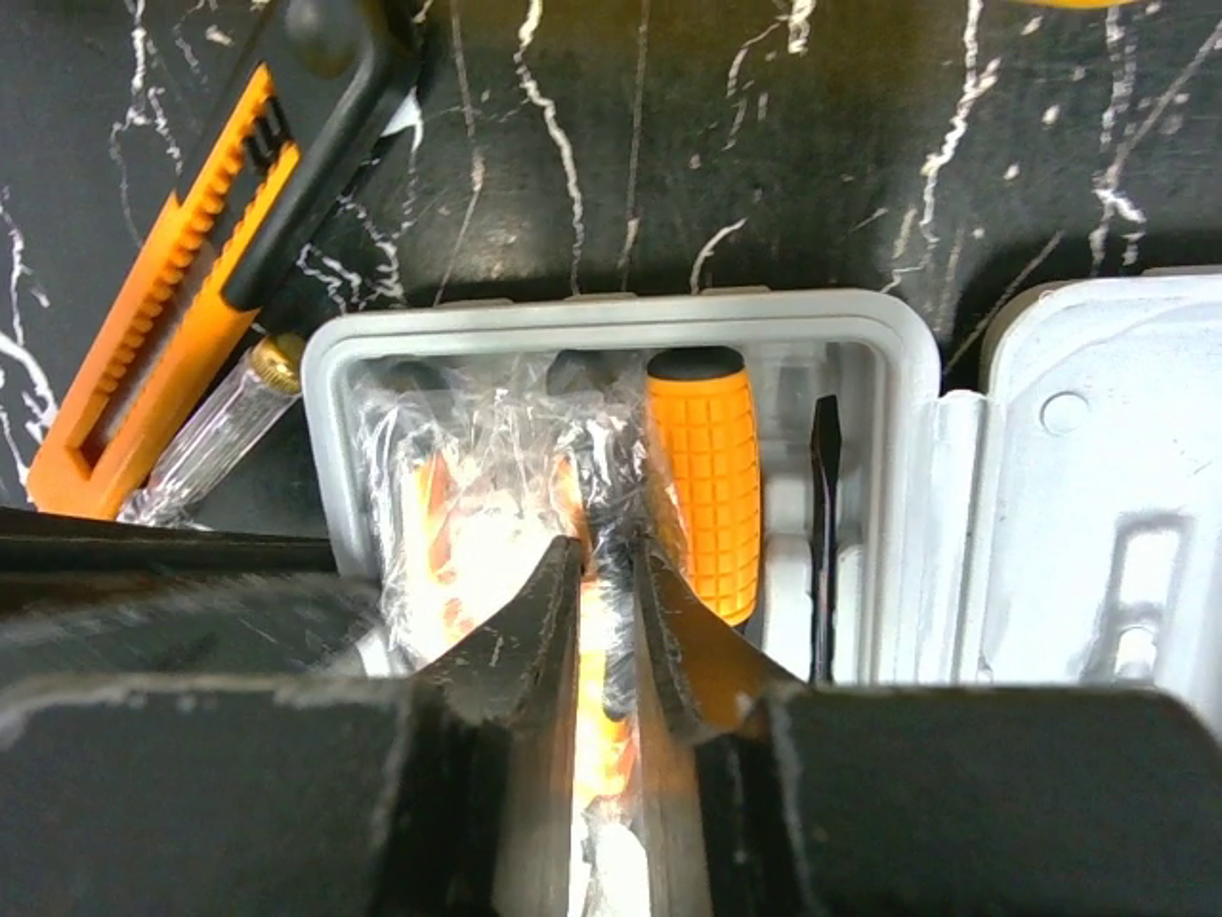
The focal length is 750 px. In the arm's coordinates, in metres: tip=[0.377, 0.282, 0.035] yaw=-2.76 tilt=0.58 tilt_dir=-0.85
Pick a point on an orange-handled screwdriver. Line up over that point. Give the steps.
Orange-handled screwdriver: at (703, 478)
Spot straight below the gripper: (609, 563)
Gap right in the image: about 0.018 m
Gap up in the image: about 0.019 m
Image right, in the arm's axes = (cos(yaw), sin(yaw)) = (cos(-2.76), sin(-2.76)) = (-0.928, -0.372)
Image up, in the arm's axes = (-sin(yaw), cos(yaw)) = (0.372, -0.928)
Move = gap right * image right + gap up * image up = 0.018 * (-0.928, -0.372) + 0.019 * (0.372, -0.928) = (-0.010, -0.024) m
New position = tip + move = (0.377, 0.282) + (-0.010, -0.024) = (0.367, 0.258) m
Distance to move = sqrt((-0.010)^2 + (-0.024)^2) = 0.026 m
Lined up before moving (within 0.02 m)? 0.026 >= 0.02, so no
